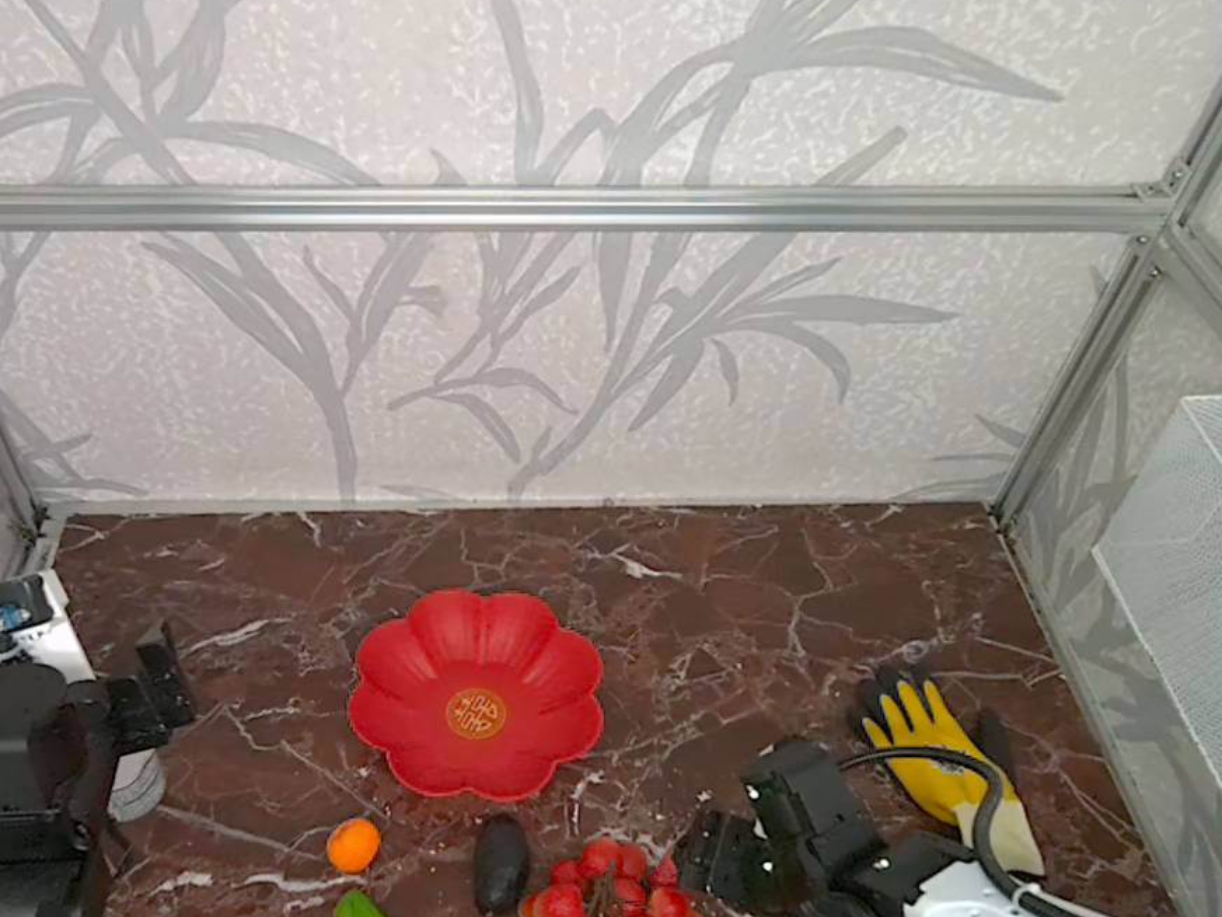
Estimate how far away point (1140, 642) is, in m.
0.870
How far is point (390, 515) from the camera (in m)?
1.242
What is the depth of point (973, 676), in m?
1.087
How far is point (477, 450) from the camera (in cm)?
122.1
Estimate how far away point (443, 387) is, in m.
1.157
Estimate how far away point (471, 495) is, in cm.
127.3
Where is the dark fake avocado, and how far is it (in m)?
(502, 846), 0.926 m
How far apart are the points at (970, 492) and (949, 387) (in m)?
0.173
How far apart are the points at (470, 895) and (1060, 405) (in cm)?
83.5
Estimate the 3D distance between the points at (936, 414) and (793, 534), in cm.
21.0
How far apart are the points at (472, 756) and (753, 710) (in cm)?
29.6
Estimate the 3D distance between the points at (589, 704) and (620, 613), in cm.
16.9
